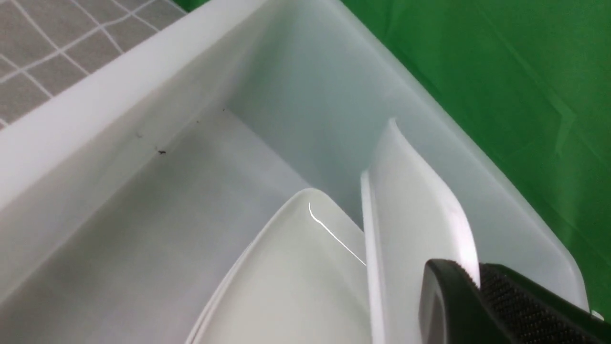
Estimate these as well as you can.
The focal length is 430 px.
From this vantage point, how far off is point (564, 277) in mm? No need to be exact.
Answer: Roughly 408 mm.
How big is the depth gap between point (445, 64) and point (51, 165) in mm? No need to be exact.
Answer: Roughly 241 mm.
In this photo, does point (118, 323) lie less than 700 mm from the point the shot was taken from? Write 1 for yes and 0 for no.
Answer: 1
